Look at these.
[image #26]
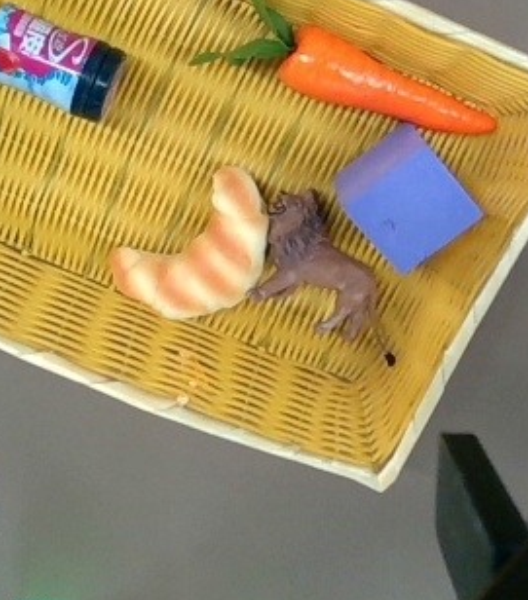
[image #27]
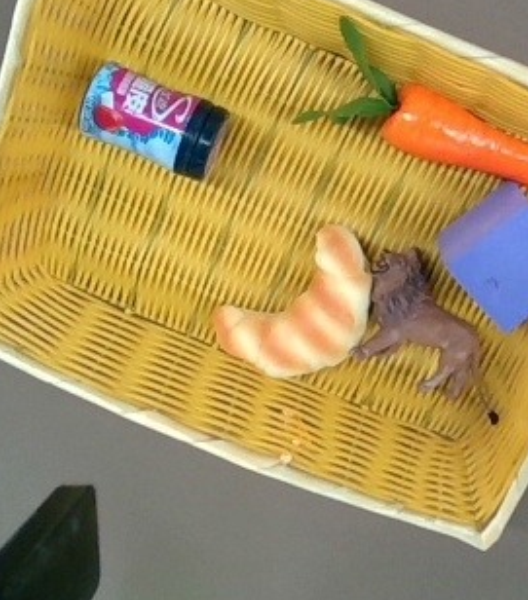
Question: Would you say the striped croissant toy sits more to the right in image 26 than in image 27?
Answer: No.

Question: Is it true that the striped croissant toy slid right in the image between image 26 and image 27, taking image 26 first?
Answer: Yes.

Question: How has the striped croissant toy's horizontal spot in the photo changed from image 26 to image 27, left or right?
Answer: Right.

